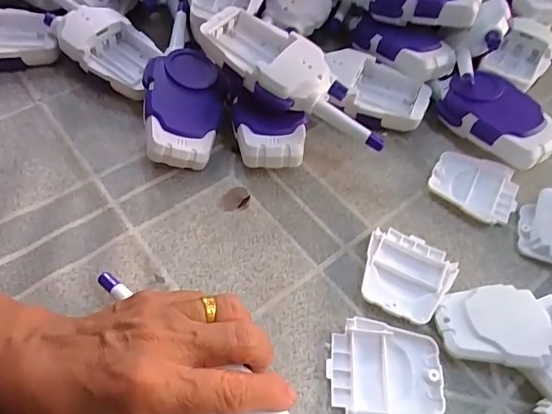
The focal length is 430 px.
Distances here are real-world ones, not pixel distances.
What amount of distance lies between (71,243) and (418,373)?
25.0 centimetres

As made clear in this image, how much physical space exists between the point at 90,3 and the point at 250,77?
183 mm

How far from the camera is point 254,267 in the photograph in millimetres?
307

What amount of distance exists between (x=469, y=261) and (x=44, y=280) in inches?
11.71

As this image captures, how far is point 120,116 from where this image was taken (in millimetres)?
379

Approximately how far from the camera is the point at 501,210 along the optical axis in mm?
333

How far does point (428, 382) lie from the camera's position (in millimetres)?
261

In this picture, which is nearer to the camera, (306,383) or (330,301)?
(306,383)

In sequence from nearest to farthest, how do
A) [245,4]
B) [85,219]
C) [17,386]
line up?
1. [17,386]
2. [85,219]
3. [245,4]

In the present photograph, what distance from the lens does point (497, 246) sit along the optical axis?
321mm

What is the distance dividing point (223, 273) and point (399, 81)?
229 millimetres

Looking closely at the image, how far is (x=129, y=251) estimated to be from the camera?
1.002ft

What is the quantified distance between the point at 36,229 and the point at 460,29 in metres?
0.376

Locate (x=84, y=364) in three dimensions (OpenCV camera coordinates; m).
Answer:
(-0.092, 0.076, 0.207)

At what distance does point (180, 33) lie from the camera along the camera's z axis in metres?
0.394

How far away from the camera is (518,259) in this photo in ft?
1.039

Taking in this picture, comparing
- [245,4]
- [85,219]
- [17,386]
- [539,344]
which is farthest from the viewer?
[245,4]

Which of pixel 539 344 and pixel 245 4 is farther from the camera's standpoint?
pixel 245 4

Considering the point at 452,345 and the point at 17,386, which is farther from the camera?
the point at 452,345

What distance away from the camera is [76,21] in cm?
37.4

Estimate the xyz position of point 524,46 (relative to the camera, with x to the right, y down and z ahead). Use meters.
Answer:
(0.228, -0.147, 0.401)

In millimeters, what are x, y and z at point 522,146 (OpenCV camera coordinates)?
(189, -46, 332)

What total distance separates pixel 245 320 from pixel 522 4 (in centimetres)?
40.0
